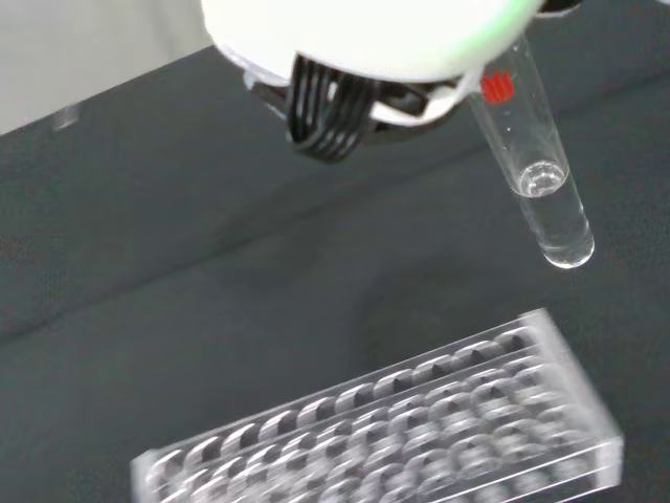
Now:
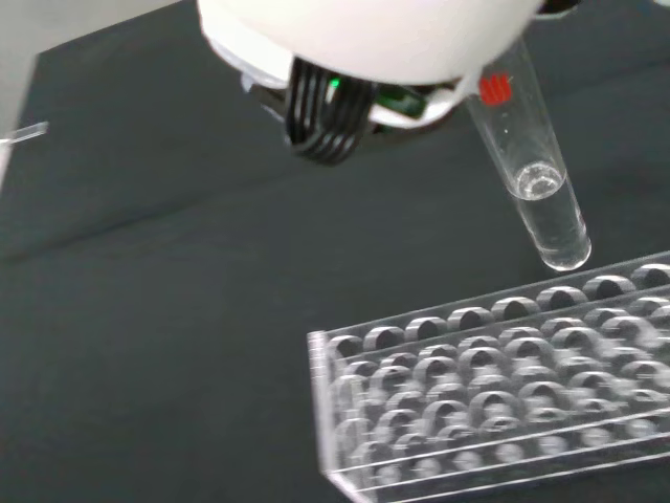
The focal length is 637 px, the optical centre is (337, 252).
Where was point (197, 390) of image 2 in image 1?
out of view
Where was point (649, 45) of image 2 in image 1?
[454, 140]
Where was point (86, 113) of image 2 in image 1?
out of view
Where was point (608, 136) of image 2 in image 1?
[420, 228]
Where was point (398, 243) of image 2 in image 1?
[240, 346]
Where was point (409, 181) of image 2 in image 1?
[251, 283]
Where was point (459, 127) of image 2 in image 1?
[294, 227]
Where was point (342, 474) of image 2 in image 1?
out of view
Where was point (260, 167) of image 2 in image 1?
[112, 279]
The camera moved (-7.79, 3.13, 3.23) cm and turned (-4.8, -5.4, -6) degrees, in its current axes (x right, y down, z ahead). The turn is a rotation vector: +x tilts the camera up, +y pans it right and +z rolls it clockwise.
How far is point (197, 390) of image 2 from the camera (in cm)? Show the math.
In image 1: out of view, so can't triangulate
Depth: about 45.3 cm
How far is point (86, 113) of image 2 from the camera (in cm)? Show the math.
In image 1: out of view, so can't triangulate
Depth: about 69.0 cm
